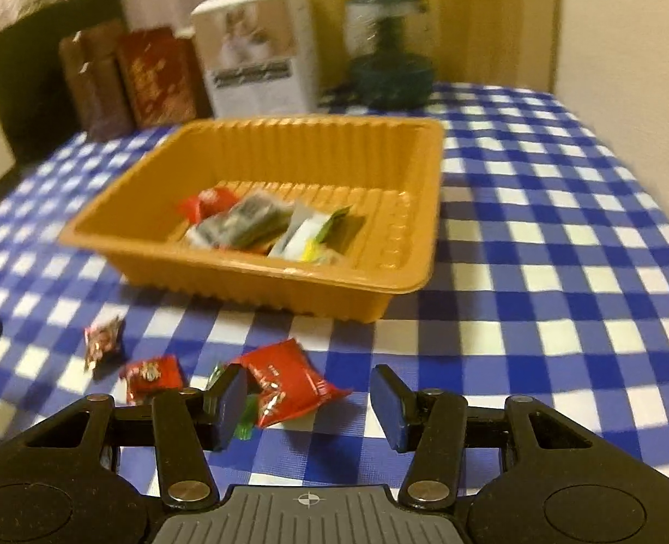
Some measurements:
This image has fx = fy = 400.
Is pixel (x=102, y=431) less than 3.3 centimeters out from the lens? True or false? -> False
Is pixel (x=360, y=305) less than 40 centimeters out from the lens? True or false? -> True
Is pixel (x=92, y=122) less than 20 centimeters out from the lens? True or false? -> False
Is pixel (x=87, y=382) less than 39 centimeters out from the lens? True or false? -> True
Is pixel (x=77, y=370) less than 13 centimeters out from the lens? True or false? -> False
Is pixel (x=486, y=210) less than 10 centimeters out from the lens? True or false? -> False
